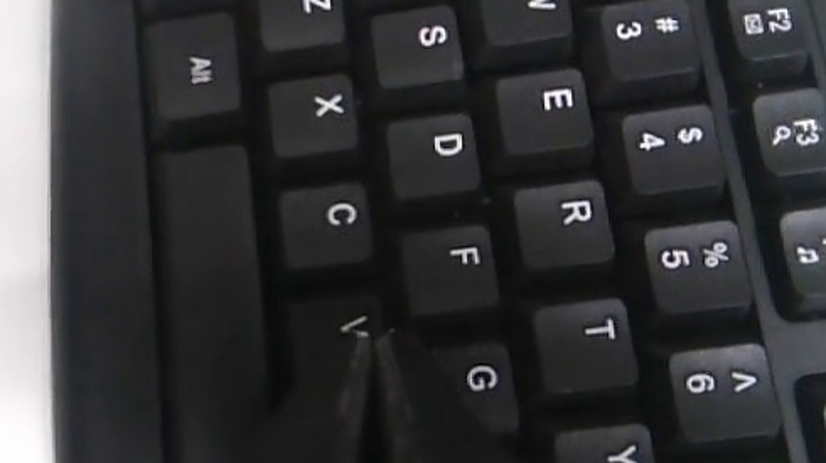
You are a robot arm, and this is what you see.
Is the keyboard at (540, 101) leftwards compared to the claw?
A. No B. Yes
A
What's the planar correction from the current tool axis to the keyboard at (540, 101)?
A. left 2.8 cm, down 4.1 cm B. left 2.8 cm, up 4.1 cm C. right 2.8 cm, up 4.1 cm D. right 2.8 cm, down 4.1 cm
C
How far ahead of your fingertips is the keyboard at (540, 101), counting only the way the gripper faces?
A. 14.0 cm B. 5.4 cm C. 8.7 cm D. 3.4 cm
D
